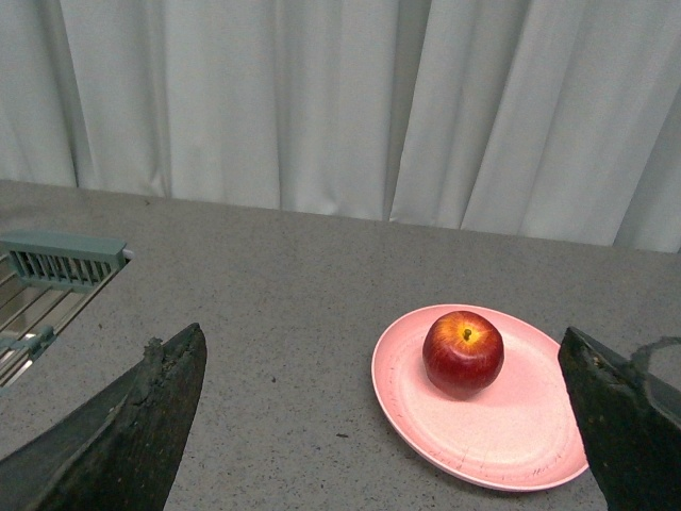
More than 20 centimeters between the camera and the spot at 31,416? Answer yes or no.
Yes
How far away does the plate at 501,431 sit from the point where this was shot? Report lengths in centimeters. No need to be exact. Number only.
40
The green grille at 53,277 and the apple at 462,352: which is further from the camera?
green grille
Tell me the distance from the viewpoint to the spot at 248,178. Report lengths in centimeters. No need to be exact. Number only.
75
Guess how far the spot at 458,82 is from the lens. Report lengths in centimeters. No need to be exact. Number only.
62
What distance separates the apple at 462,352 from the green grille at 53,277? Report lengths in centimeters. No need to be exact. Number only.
62
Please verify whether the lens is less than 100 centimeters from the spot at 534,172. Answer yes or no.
Yes
